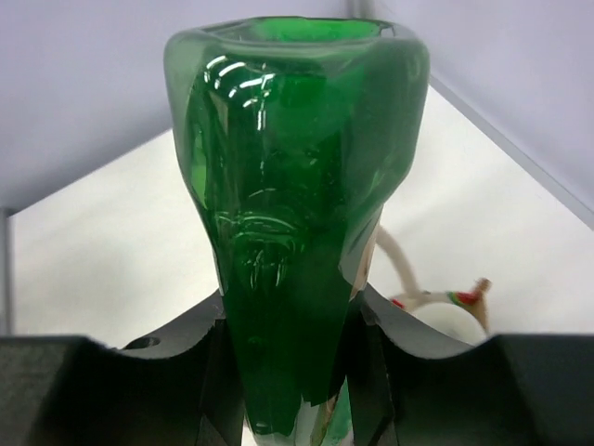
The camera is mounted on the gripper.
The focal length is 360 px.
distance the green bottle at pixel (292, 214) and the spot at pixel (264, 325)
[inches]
1.1 inches
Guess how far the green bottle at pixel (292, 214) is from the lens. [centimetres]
7.0 centimetres
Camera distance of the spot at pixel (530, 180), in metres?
0.428 metres
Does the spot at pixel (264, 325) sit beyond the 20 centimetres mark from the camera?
no
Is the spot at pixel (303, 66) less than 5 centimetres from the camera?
no
